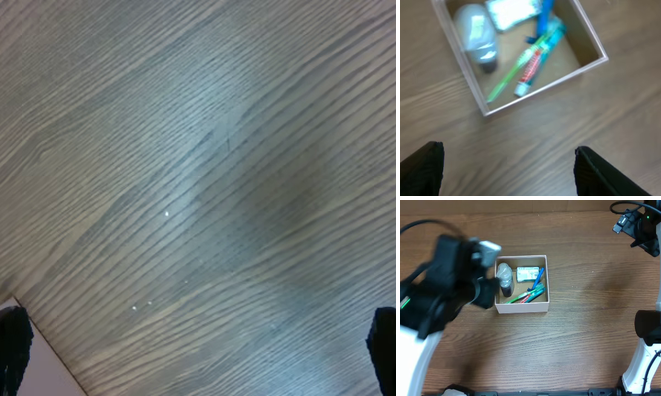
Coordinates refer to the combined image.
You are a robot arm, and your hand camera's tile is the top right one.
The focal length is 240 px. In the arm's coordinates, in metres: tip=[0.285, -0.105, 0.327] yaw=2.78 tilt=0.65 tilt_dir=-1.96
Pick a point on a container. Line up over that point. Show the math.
Container: at (455, 46)
Going straight down, the gripper lands at: (502, 126)
Gap right in the image ≈ -0.071 m
Gap up in the image ≈ 0.114 m
Image right, in the arm's axes = (cos(yaw), sin(yaw)) = (cos(2.78), sin(2.78)) = (-0.935, 0.354)
Image up, in the arm's axes = (-sin(yaw), cos(yaw)) = (-0.354, -0.935)
Move = gap right × image right + gap up × image up = -0.071 × (-0.935, 0.354) + 0.114 × (-0.354, -0.935) = (0.026, -0.132) m
Target = tip + move = (0.285, -0.105) + (0.026, -0.132) = (0.311, -0.237) m
Length of the move = √(0.026² + (-0.132)²) = 0.135 m
Already lined up (within 0.02 m)? 0.135 ≥ 0.02, so no
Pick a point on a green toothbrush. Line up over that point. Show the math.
Green toothbrush: at (506, 82)
Going straight down, the gripper lands at: (502, 126)
Gap right in the image ≈ 0.006 m
Gap up in the image ≈ 0.076 m
Image right, in the arm's axes = (cos(yaw), sin(yaw)) = (cos(2.78), sin(2.78)) = (-0.935, 0.354)
Image up, in the arm's axes = (-sin(yaw), cos(yaw)) = (-0.354, -0.935)
Move = gap right × image right + gap up × image up = 0.006 × (-0.935, 0.354) + 0.076 × (-0.354, -0.935) = (-0.033, -0.069) m
Target = tip + move = (0.285, -0.105) + (-0.033, -0.069) = (0.252, -0.174) m
Length of the move = √((-0.033)² + (-0.069)²) = 0.076 m
Already lined up (within 0.02 m)? 0.076 ≥ 0.02, so no
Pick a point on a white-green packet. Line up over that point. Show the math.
White-green packet: at (513, 7)
Going straight down, the gripper lands at: (502, 126)
Gap right in the image ≈ 0.016 m
Gap up in the image ≈ 0.207 m
Image right, in the arm's axes = (cos(yaw), sin(yaw)) = (cos(2.78), sin(2.78)) = (-0.935, 0.354)
Image up, in the arm's axes = (-sin(yaw), cos(yaw)) = (-0.354, -0.935)
Move = gap right × image right + gap up × image up = 0.016 × (-0.935, 0.354) + 0.207 × (-0.354, -0.935) = (-0.088, -0.188) m
Target = tip + move = (0.285, -0.105) + (-0.088, -0.188) = (0.197, -0.293) m
Length of the move = √((-0.088)² + (-0.188)²) = 0.208 m
Already lined up (within 0.02 m)? 0.208 ≥ 0.02, so no
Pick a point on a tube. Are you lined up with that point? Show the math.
Tube: at (534, 63)
Going straight down, the gripper lands at: (502, 126)
Gap right in the image ≈ 0.054 m
Gap up in the image ≈ 0.108 m
Image right, in the arm's axes = (cos(yaw), sin(yaw)) = (cos(2.78), sin(2.78)) = (-0.935, 0.354)
Image up, in the arm's axes = (-sin(yaw), cos(yaw)) = (-0.354, -0.935)
Move = gap right × image right + gap up × image up = 0.054 × (-0.935, 0.354) + 0.108 × (-0.354, -0.935) = (-0.089, -0.082) m
Target = tip + move = (0.285, -0.105) + (-0.089, -0.082) = (0.196, -0.187) m
Length of the move = √((-0.089)² + (-0.082)²) = 0.121 m
Lined up (within 0.02 m)? 0.121 ≥ 0.02, so no
